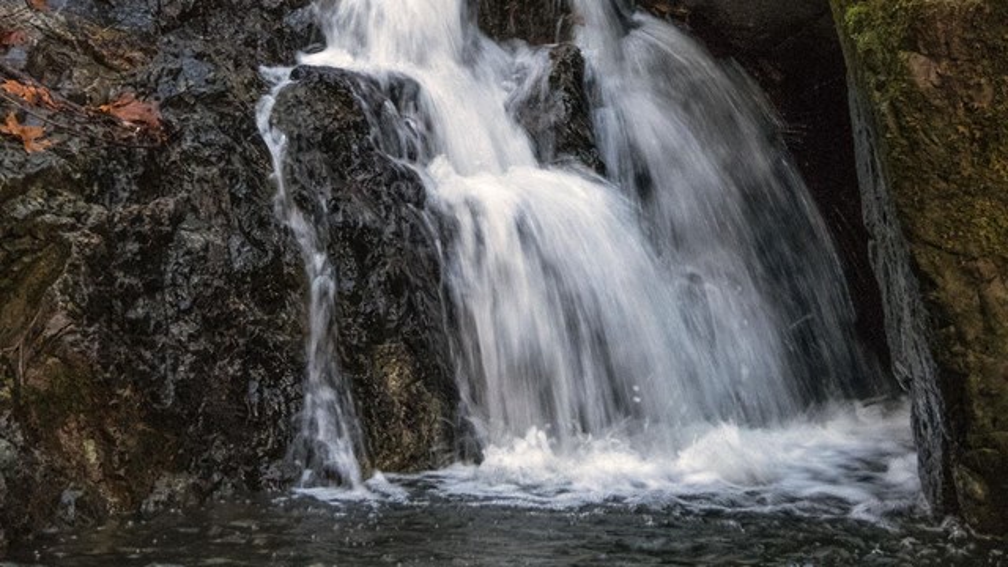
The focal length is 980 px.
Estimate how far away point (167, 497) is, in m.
5.02
